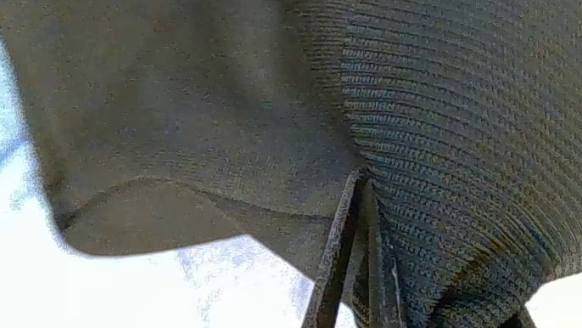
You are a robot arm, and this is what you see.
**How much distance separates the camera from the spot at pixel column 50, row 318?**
0.281 metres

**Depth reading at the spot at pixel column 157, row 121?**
0.227 metres

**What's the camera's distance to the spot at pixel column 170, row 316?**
0.302 metres

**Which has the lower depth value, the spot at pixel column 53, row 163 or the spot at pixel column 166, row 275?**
the spot at pixel column 53, row 163

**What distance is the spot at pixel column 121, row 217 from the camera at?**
0.250 metres

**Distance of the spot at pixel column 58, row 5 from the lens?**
0.223 metres

